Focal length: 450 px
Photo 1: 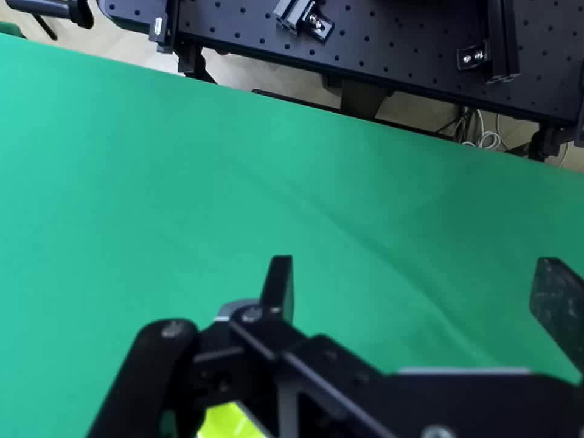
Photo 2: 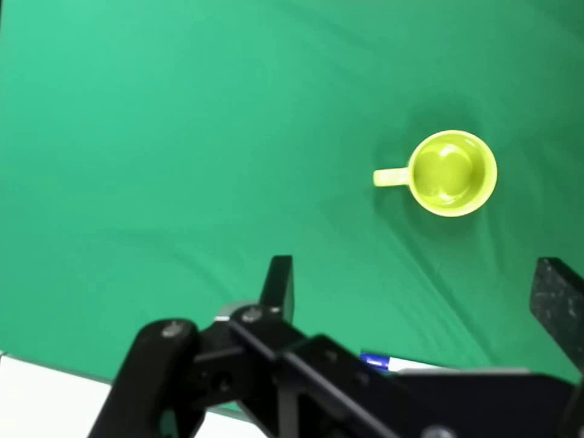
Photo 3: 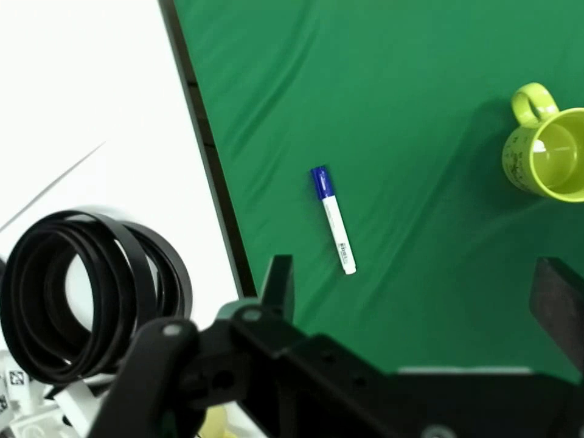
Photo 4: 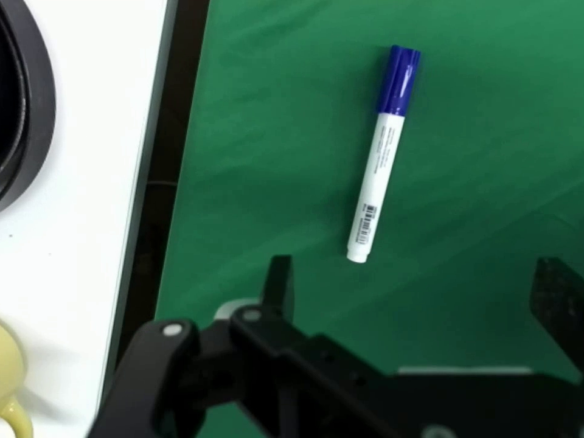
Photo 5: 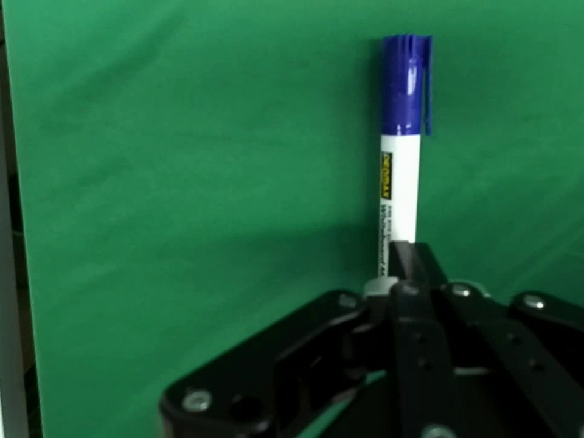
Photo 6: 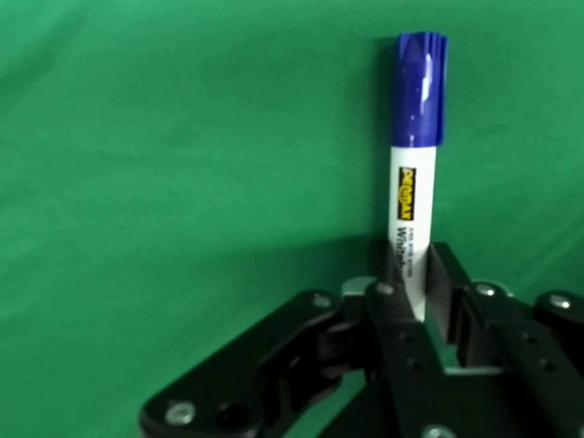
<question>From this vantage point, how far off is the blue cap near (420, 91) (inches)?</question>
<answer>5.6 inches</answer>
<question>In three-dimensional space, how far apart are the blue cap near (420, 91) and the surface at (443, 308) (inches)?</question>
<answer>2.8 inches</answer>
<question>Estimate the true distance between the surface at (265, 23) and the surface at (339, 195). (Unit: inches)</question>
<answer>2.5 inches</answer>
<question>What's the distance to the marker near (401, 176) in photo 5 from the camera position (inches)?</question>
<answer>6.7 inches</answer>
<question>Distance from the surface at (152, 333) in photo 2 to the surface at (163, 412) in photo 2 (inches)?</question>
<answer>1.0 inches</answer>
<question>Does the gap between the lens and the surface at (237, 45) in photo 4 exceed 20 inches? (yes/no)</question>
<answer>No</answer>
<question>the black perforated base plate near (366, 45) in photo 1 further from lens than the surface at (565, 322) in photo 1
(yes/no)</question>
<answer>Yes</answer>
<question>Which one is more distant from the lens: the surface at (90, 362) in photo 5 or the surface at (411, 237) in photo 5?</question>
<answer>The surface at (90, 362) in photo 5</answer>
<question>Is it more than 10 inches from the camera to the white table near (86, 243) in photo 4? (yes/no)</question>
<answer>Yes</answer>
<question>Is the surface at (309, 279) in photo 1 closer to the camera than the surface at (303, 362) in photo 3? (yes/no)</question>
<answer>No</answer>
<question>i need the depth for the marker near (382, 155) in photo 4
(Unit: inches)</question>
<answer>10.2 inches</answer>
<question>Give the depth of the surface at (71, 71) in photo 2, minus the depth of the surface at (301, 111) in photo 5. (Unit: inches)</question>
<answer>16.6 inches</answer>
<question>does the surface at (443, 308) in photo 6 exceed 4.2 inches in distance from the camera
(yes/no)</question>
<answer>Yes</answer>
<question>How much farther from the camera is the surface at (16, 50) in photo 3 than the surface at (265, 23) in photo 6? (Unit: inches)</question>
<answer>16.6 inches</answer>
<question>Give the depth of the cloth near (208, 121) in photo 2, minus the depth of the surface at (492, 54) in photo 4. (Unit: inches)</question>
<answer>12.5 inches</answer>
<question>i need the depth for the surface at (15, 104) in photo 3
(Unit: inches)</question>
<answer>22.9 inches</answer>
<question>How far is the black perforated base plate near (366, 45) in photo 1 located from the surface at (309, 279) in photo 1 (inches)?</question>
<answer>11.3 inches</answer>
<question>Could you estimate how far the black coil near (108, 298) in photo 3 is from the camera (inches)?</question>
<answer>20.4 inches</answer>
